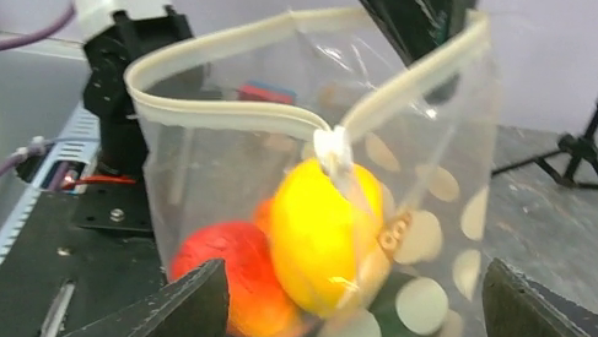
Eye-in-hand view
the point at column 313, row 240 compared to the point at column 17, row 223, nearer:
point at column 313, row 240
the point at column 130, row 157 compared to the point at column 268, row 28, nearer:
point at column 268, row 28
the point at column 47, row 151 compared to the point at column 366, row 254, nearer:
point at column 366, row 254
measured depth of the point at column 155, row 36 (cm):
44.7
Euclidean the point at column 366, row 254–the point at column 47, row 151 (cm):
41.6
